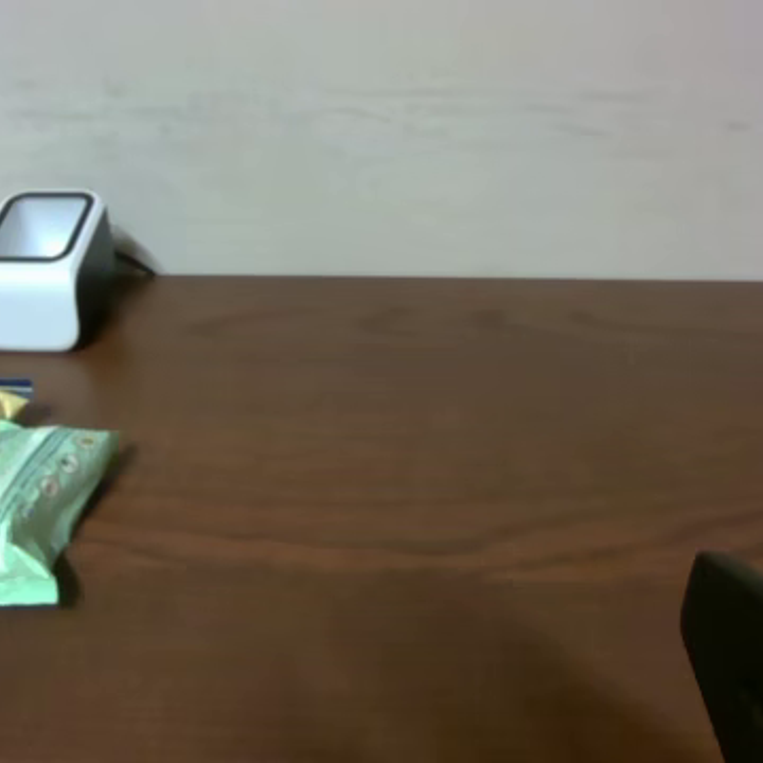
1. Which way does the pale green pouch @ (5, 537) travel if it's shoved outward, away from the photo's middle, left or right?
left
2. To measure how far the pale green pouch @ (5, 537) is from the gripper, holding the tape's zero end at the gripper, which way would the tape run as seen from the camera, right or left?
left
